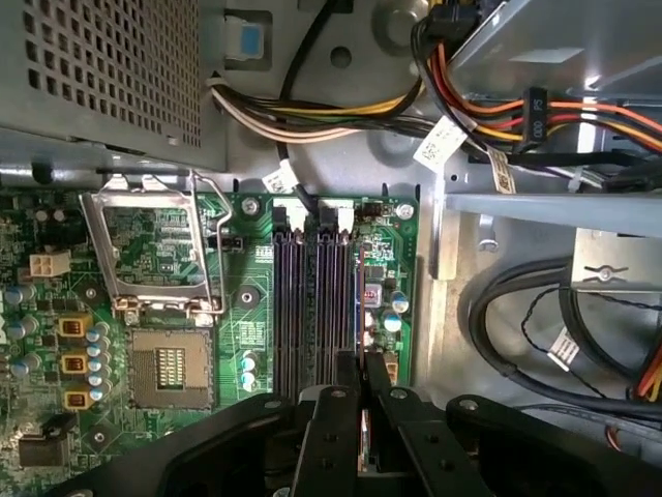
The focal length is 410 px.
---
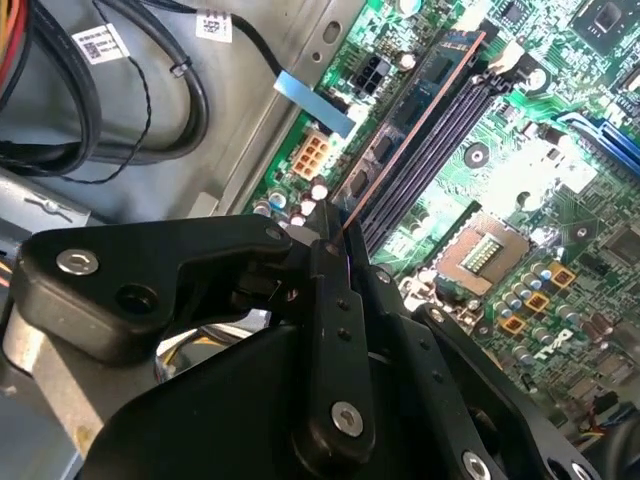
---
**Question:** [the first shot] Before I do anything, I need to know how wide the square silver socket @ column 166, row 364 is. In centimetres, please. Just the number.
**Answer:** 4.1

